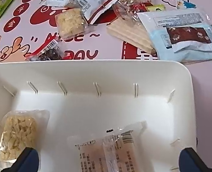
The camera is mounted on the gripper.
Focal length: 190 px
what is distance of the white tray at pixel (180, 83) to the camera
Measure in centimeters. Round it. 23 cm.
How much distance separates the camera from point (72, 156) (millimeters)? 258 mm.
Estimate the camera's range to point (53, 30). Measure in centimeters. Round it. 40 cm.
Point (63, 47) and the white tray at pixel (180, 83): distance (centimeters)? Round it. 25 cm.
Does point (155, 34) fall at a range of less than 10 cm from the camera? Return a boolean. False
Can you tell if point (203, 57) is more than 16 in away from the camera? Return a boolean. False
